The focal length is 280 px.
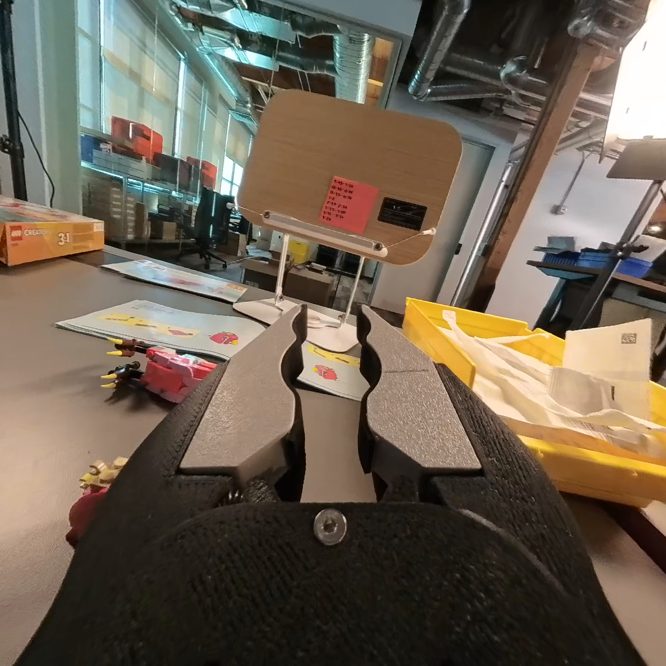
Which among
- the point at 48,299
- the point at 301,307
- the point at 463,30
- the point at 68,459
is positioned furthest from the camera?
the point at 463,30

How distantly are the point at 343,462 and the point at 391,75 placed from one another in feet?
11.640

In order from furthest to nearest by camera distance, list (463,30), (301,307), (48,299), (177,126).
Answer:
(177,126), (463,30), (48,299), (301,307)

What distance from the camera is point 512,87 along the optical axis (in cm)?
251.6

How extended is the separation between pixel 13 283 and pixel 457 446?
0.532 m

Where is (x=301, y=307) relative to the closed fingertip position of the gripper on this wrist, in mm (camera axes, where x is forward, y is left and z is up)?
(-23, 14, -2)

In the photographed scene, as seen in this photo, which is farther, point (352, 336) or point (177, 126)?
point (177, 126)

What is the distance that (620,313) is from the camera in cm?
224.1

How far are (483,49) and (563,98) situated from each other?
1.040 metres

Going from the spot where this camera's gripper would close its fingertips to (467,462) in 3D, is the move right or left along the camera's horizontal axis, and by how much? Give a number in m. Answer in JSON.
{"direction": "right", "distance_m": 0.031}

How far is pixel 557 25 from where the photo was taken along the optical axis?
2354mm

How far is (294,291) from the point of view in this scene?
299.7 cm

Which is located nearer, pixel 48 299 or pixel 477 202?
pixel 48 299

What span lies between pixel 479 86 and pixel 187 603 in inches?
164.35

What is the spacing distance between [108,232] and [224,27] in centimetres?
280.1

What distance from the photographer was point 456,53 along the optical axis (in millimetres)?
2655

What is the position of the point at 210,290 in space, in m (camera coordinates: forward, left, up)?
(0.539, 0.236, 0.082)

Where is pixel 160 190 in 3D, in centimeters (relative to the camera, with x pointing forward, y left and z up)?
(389.3, 240.4, 197.9)

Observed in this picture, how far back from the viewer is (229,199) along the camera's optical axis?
3.740 metres

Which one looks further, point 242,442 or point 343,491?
point 343,491

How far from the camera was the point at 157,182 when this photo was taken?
3593 millimetres

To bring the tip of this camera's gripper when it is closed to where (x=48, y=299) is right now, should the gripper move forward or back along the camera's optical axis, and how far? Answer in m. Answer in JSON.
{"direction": "forward", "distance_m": 0.188}

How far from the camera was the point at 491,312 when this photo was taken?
444.5 centimetres

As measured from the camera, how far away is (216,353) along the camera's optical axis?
0.306 m

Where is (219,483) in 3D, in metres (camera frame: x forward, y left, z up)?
(0.061, 0.025, -0.033)

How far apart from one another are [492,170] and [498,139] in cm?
32.6

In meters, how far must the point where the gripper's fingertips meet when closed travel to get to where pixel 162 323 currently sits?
0.297
